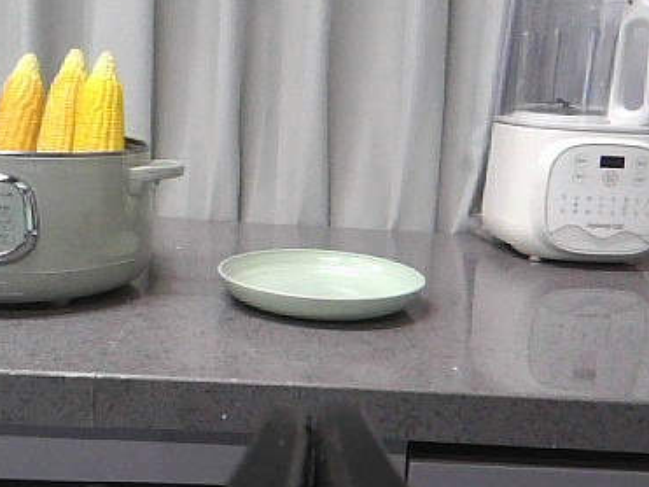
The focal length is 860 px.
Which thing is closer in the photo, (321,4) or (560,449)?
(560,449)

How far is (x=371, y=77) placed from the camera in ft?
4.01

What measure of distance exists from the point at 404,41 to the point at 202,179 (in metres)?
0.34

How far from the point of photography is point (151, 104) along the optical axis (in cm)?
119.1

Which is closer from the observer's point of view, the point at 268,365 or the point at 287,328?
the point at 268,365

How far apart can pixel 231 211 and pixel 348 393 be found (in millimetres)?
680

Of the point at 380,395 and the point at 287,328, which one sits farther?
the point at 287,328

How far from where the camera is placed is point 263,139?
1242mm

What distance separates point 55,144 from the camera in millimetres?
854

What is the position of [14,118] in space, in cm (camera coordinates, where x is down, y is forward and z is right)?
(-12.3, 85.6, -30.5)

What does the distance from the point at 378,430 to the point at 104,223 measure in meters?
0.30

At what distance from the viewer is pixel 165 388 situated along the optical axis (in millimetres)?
602

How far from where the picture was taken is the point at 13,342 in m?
0.66

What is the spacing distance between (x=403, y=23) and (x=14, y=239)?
0.69m

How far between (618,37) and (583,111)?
9.6 cm

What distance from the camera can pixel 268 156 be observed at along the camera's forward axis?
1244 mm

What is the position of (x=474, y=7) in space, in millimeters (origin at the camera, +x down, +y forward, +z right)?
(-327, 1212, 209)

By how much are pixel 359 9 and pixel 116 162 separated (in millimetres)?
575

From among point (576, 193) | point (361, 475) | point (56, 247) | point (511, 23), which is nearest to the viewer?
point (361, 475)

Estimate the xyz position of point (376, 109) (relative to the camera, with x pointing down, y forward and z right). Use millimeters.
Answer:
(-190, 1232, 75)

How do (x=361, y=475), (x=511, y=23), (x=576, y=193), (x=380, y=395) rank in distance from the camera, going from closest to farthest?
(x=361, y=475) < (x=380, y=395) < (x=576, y=193) < (x=511, y=23)

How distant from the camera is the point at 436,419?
0.61 metres

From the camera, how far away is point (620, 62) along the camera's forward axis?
1.06 meters
